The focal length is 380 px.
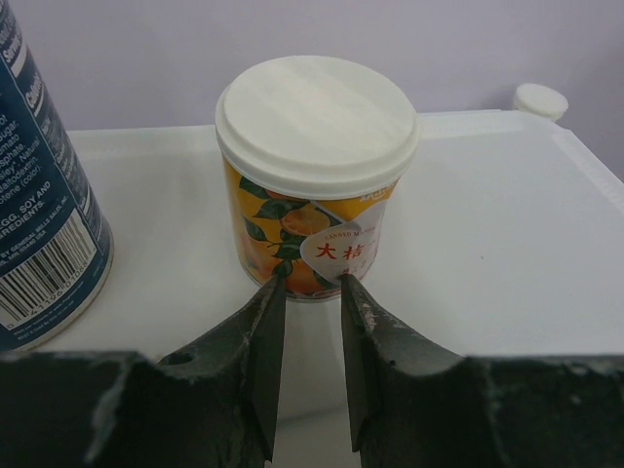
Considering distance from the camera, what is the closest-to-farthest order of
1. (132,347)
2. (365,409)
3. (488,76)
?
(365,409) → (132,347) → (488,76)

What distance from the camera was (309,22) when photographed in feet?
0.72

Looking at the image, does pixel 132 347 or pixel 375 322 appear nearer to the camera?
pixel 375 322

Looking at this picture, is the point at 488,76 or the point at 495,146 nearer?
the point at 495,146

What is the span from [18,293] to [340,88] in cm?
12.0

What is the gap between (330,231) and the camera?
124 millimetres

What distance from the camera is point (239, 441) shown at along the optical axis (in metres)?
0.07

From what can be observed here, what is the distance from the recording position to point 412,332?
90 mm

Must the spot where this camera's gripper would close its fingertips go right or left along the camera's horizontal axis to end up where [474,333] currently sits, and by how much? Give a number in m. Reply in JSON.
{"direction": "right", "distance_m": 0.067}

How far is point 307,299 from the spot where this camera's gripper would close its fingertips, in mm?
11

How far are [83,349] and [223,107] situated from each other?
0.343 ft

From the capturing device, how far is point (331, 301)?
0.525 ft

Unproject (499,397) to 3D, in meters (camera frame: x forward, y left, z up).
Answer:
(0.031, -0.015, -0.014)

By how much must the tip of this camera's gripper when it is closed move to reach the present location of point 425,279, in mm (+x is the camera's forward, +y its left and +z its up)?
(22, -51, -1)

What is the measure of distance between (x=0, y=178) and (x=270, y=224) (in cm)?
7.1

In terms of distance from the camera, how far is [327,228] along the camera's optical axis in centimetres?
12.3

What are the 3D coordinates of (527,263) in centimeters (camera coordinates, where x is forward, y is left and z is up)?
(18.1, -10.1, -1.5)

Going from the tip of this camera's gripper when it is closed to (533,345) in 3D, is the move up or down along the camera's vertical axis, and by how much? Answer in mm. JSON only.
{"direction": "down", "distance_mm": 27}

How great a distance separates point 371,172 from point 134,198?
0.416ft

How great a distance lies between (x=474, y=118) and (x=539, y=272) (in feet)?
0.39

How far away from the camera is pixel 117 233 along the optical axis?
0.557ft

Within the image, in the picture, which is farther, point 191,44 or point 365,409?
point 191,44

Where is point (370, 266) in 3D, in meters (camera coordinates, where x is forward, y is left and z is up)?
(0.168, -0.023, -0.015)

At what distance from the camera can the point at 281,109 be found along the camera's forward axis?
118 millimetres

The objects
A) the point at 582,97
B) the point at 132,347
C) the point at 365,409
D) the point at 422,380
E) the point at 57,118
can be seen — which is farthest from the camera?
the point at 582,97

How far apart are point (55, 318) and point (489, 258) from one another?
0.18 m

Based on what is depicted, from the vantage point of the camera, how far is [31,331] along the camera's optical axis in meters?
0.13
